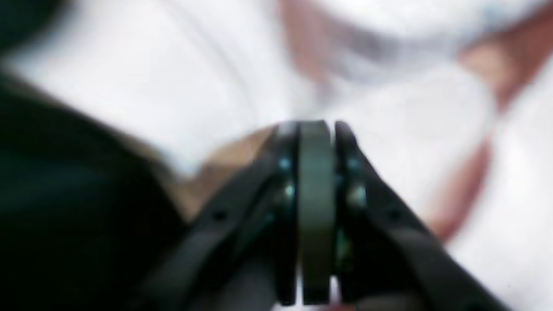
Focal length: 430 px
the point at (187, 168) z-depth ... 5.0 inches.
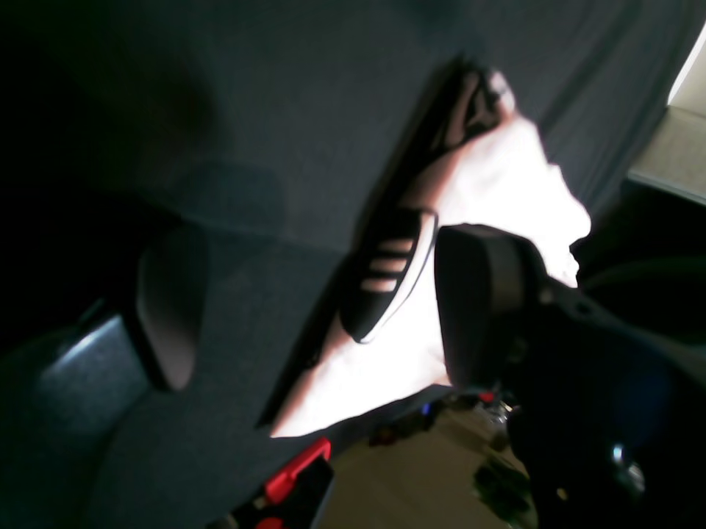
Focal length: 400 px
the point at (548, 83) z-depth ... 9.9 inches.
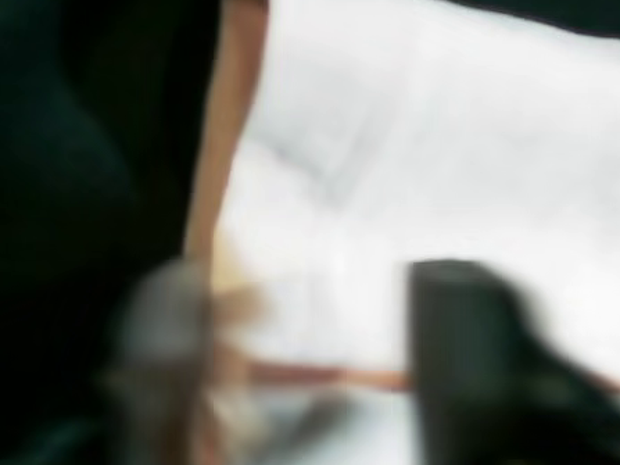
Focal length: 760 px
the point at (595, 49) z-depth ... 6.0 inches.
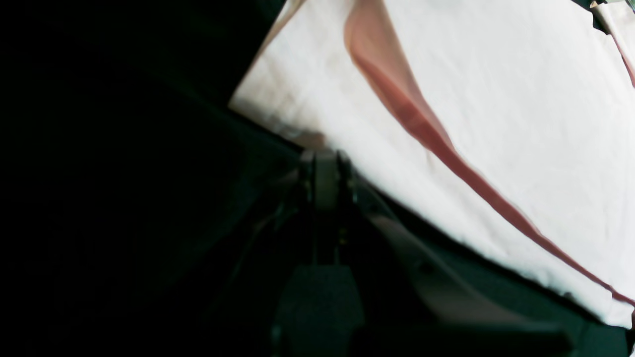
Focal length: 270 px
the point at (317, 314) z-depth ... 5.9 inches.
